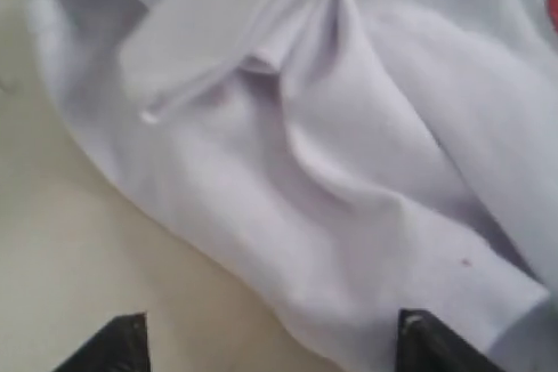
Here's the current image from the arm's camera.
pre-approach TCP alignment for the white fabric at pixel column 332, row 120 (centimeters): right by 1, then up by 4
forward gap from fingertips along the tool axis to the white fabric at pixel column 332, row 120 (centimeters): 4
